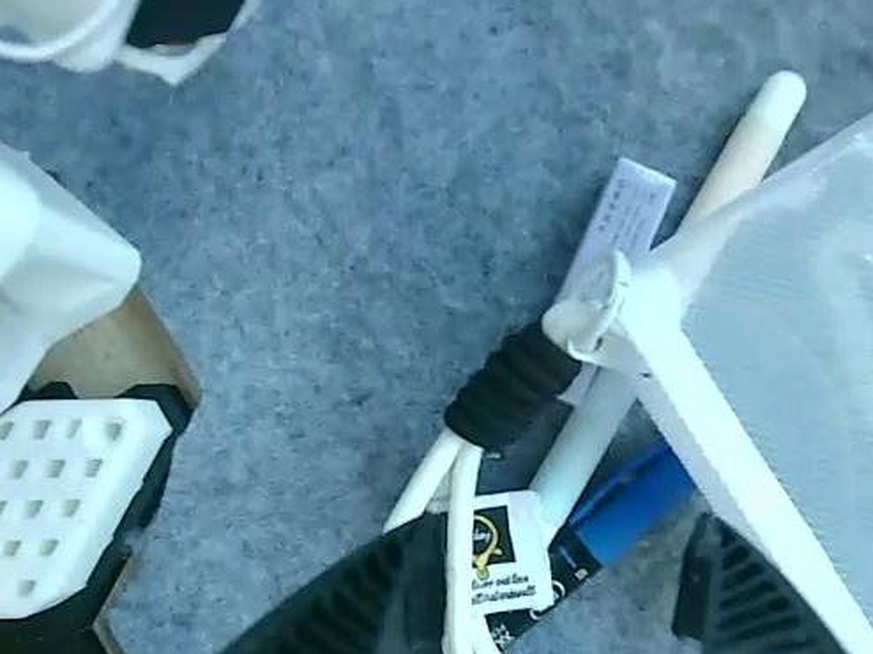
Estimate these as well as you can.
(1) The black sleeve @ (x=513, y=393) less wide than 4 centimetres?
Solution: Yes
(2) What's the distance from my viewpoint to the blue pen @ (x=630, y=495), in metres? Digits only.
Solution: 0.195
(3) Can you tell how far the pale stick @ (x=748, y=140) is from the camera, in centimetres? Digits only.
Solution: 20.1
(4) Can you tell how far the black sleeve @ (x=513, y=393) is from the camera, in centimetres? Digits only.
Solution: 17.6
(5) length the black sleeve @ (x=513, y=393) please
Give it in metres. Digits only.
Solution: 0.030
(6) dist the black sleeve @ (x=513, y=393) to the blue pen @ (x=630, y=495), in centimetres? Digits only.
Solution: 4.3
